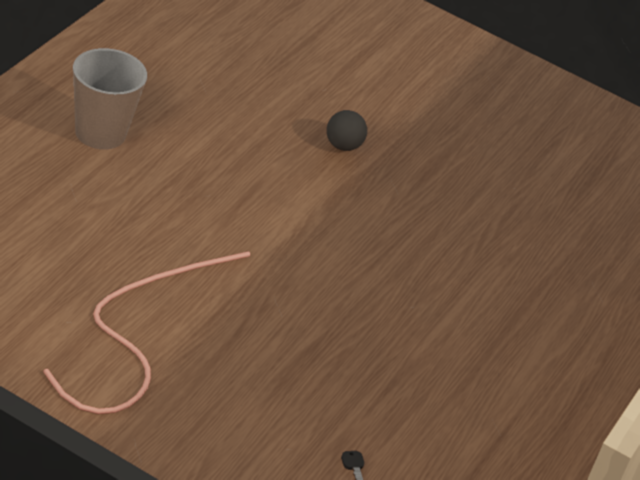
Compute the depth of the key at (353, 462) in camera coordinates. 167 centimeters.
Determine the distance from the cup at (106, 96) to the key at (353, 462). 45 centimeters.
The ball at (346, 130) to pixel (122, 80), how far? 23 centimeters.
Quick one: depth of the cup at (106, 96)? 187 centimeters.
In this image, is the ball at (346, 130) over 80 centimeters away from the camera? Yes.
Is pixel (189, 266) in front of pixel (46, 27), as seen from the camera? Yes.
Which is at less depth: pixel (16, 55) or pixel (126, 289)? Pixel (126, 289).
